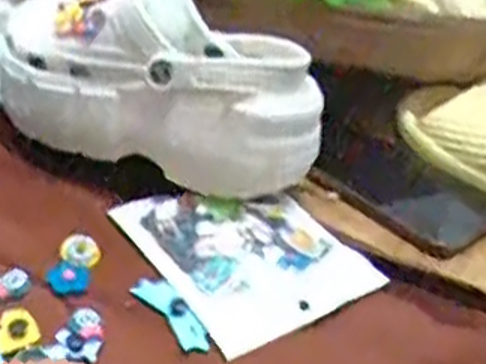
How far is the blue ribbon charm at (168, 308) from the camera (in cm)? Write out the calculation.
Edges: (140, 279), (208, 351)
Actual span ≈ 5.8 cm
Span in pixels = √((208 - 140)² + (351 - 279)²) = 99 px
Focal length ≈ 890 px
Depth = focal length × actual span / span in pixels = 890 × 5.8 / 99 = 52.1 cm
